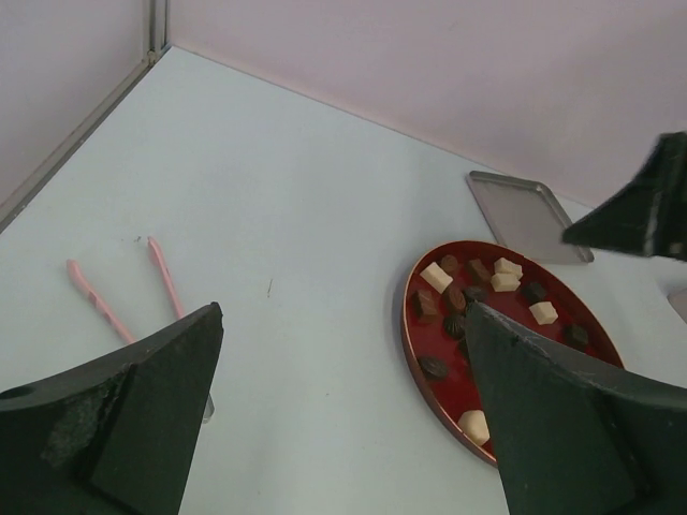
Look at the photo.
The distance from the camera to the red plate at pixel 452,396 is 42.9 centimeters.
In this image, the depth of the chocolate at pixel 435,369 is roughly 42.8 centimeters.
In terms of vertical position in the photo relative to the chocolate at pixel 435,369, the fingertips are further up.
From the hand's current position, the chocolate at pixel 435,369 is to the right.
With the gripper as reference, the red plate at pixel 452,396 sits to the right.
